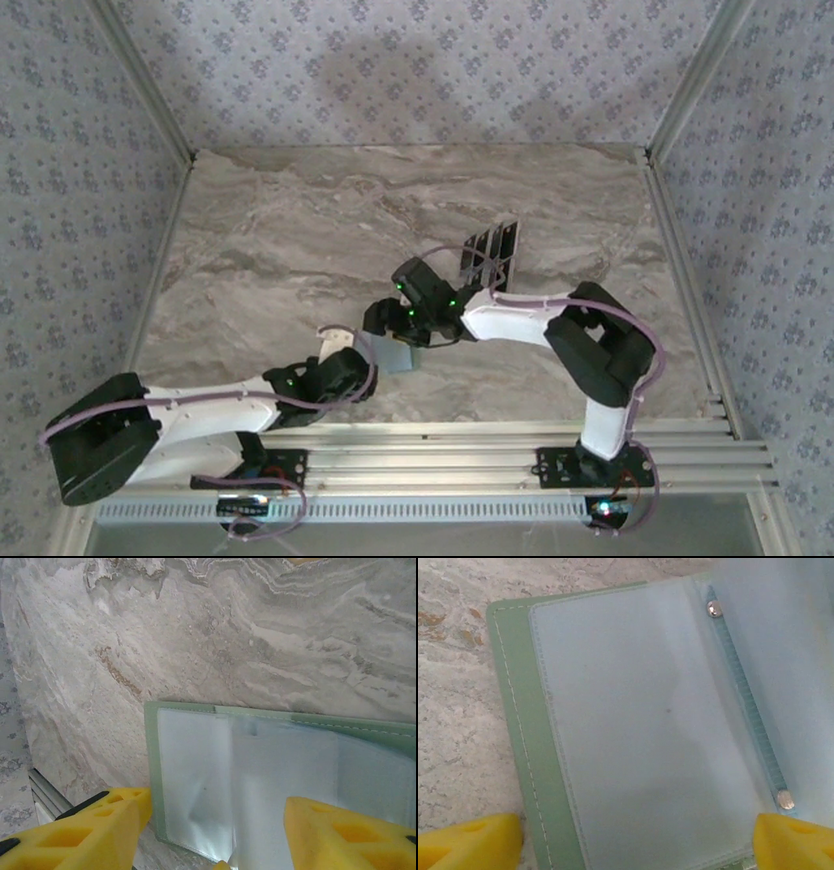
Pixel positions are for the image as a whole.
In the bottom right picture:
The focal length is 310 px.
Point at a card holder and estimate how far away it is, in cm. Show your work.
Pixel: (636, 730)
Opposite edges: (683, 578), (745, 869)
Apparent size = sqrt((745 - 683)^2 + (869 - 578)^2) = 298 px
True size: about 10.7 cm
Depth = focal length * true size / apparent size = 310 * 10.7 / 298 = 11.1 cm
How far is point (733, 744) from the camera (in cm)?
10.8
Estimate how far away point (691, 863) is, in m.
0.098
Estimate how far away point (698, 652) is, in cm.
11.5
